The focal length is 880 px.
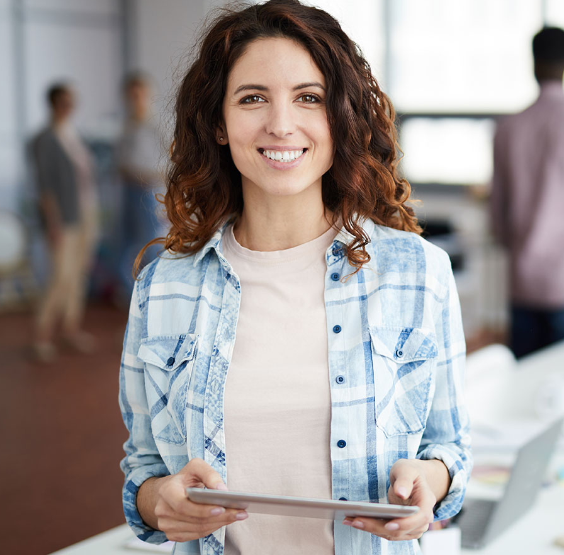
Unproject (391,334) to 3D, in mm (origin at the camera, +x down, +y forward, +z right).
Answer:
(82, 1271, 159)

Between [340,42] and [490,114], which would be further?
[490,114]

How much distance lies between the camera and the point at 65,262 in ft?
19.9

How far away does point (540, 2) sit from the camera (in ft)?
21.5

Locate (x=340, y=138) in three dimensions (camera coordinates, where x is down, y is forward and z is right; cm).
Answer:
(-21, 131, 9)

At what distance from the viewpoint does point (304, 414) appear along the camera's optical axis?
1.24 m

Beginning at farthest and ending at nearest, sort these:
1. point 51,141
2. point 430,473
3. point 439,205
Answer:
point 439,205, point 51,141, point 430,473

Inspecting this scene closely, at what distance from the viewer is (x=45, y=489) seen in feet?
12.5

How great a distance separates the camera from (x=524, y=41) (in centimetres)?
678

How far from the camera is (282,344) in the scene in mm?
1281

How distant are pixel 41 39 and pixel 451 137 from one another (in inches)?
149

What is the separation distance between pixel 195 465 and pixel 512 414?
159 cm

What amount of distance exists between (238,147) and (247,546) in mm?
582

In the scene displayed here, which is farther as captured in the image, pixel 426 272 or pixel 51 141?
pixel 51 141

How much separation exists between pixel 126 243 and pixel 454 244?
10.8 ft

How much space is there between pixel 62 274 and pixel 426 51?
11.5ft

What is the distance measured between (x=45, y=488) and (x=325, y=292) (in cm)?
291

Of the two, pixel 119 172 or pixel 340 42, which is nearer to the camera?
pixel 340 42

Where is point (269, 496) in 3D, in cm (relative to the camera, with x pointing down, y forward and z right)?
(25, 102, -1)

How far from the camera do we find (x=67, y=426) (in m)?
4.60

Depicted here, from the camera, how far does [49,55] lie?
315 inches

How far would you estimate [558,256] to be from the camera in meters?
3.39

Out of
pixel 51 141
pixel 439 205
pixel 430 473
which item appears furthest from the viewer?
pixel 439 205
